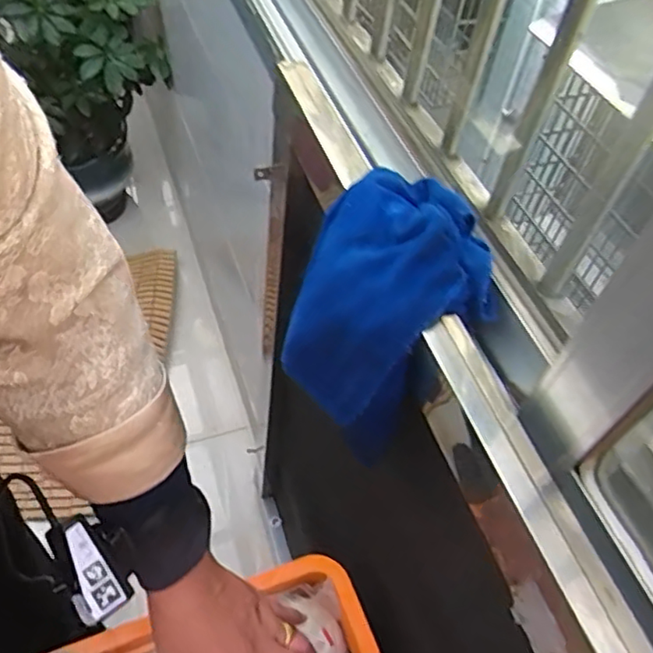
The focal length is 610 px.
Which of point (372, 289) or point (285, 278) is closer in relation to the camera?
point (372, 289)

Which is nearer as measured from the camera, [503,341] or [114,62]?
[503,341]

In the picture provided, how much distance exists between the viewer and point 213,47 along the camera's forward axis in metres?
1.034

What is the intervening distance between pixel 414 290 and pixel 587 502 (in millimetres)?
151

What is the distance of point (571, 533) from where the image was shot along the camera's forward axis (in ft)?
1.003

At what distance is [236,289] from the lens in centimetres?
151.1

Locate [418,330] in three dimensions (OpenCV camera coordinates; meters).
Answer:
(0.055, 0.002, 0.369)

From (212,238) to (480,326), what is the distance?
1.224 metres

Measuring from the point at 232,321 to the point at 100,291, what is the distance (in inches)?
44.99

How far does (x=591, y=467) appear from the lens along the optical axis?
0.321 meters

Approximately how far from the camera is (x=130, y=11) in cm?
122.1

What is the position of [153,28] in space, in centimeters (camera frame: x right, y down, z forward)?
(-38.8, -66.8, 136.3)

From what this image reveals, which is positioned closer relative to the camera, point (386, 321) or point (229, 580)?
point (386, 321)

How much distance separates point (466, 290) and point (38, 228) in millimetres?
250

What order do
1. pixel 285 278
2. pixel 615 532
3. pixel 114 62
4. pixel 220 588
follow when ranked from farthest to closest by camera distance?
pixel 114 62
pixel 285 278
pixel 220 588
pixel 615 532

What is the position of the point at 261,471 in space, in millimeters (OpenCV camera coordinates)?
(-129, 286, 1204)

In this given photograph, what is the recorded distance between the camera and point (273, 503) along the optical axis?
116.6cm

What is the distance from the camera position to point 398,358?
0.379m

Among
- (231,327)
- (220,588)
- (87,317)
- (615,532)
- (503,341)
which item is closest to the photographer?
(615,532)

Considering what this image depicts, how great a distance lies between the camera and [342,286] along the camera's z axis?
390mm

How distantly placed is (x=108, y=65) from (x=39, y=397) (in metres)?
1.115

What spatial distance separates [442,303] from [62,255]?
218mm

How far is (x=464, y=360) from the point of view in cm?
36.6
